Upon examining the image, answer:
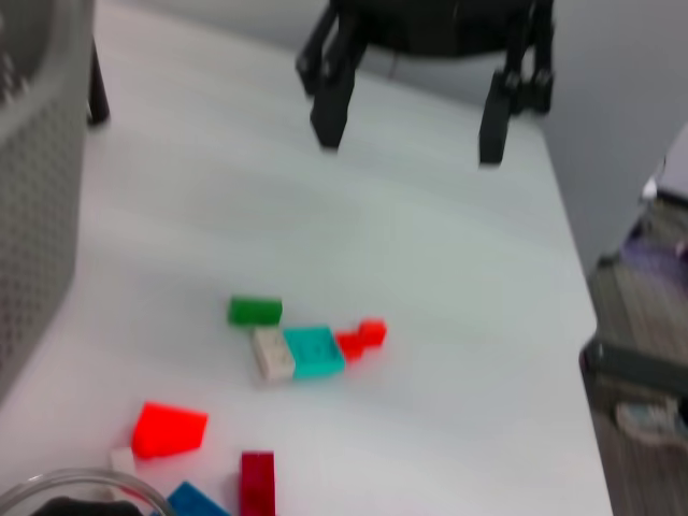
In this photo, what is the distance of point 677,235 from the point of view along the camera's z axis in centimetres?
211.3

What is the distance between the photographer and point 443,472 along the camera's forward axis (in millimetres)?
347

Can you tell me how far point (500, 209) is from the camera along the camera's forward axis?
622 mm

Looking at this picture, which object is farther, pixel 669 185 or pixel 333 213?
pixel 669 185

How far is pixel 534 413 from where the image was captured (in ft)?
1.312

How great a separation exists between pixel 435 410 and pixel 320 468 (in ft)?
0.280

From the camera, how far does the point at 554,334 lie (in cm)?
47.2

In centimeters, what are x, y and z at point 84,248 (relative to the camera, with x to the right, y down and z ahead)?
(-16.1, -0.9, 42.1)

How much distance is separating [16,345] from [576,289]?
41.1cm

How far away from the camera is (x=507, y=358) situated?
17.19 inches

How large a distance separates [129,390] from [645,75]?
0.760 metres

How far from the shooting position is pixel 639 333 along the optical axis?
1.594 meters

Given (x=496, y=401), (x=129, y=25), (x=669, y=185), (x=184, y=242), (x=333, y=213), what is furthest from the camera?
(x=669, y=185)

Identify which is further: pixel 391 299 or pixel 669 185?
pixel 669 185

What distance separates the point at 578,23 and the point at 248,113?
0.435 metres

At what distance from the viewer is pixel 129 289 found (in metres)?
0.401

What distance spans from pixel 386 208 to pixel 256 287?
6.96 inches

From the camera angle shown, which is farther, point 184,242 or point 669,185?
point 669,185

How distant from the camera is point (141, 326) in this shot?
0.379 meters

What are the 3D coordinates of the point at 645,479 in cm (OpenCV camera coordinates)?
(56.8, 40.2, 121.7)

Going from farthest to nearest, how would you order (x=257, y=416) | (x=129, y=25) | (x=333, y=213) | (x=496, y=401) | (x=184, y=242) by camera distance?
(x=129, y=25)
(x=333, y=213)
(x=184, y=242)
(x=496, y=401)
(x=257, y=416)

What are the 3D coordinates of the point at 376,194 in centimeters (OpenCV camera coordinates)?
(3.5, -6.1, 58.3)

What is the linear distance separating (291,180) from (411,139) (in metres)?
0.192
